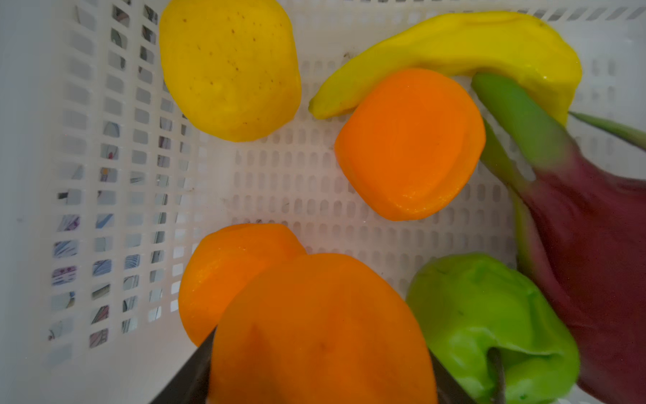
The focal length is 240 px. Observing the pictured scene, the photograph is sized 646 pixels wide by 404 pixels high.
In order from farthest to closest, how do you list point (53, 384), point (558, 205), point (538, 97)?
point (538, 97) > point (558, 205) > point (53, 384)

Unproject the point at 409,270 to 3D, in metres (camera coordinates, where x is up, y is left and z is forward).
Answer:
(-0.043, -0.058, 0.168)

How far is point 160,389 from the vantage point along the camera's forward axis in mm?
146

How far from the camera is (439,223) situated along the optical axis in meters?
0.17

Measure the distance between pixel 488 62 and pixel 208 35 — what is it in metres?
0.15

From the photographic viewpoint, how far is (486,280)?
0.370 feet

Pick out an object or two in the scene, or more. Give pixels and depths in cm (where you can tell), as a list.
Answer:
- banana [457,47]: 13.6 cm
- dragon fruit [600,266]: 10.4 cm
- orange [322,321]
- white basket [121,171]: 11.5 cm
- yellow lumpy fruit [228,62]: 10.6 cm

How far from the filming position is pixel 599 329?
4.03 inches

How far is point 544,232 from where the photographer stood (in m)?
0.12

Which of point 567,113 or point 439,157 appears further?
point 567,113

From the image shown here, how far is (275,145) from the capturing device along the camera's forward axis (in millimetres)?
175

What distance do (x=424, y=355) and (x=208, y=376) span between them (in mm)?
61

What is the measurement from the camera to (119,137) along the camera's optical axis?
114 mm

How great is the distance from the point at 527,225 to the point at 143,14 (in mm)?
221

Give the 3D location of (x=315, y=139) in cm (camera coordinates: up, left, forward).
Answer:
(4.3, 0.6, 17.3)

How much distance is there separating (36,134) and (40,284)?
5.4 centimetres

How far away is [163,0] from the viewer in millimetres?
127

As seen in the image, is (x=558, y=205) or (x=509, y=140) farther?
(x=509, y=140)
